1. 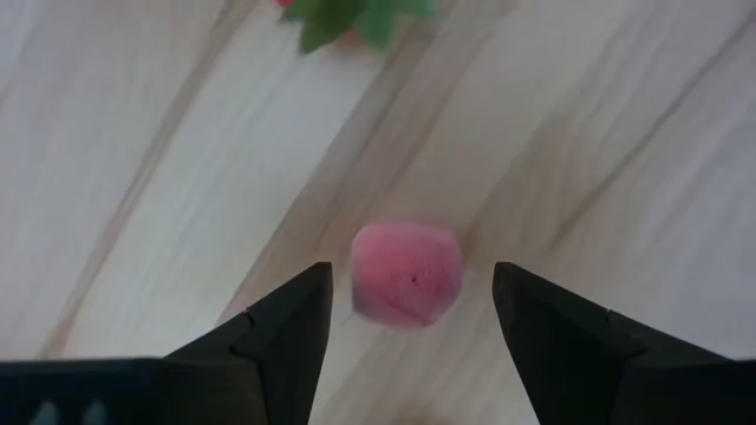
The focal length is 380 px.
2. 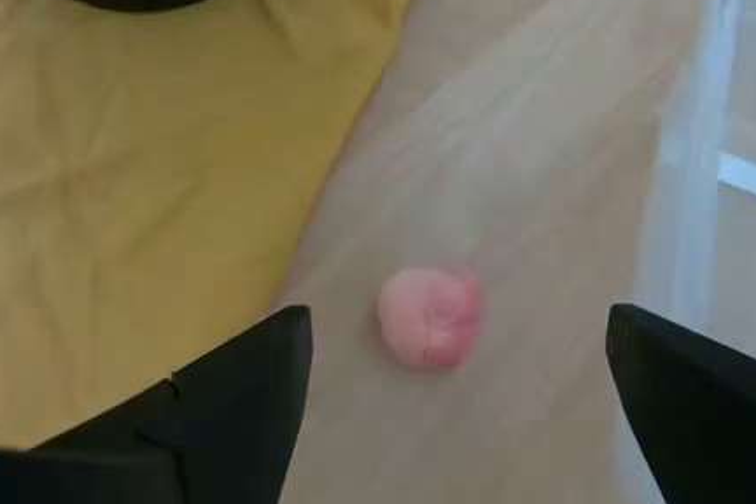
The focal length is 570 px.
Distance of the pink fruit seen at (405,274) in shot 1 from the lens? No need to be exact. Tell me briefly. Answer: It's 10 centimetres away.
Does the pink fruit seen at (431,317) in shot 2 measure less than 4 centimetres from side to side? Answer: yes
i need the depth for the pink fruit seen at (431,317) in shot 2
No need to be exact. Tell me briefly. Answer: The depth is 15 centimetres.
